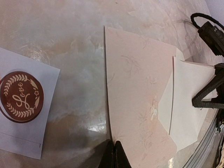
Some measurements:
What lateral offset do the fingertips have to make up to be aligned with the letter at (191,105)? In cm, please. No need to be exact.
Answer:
12cm right
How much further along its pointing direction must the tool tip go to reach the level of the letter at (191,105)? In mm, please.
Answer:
74mm
